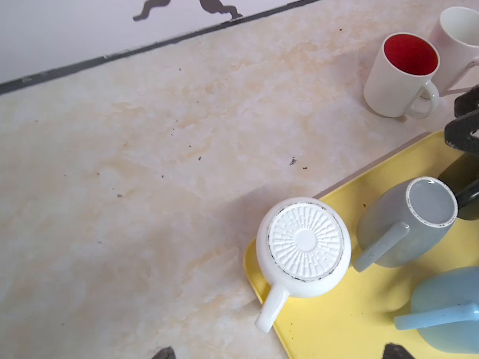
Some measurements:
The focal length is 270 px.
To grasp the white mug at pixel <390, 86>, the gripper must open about 83 mm.
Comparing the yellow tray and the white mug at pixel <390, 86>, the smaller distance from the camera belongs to the yellow tray.
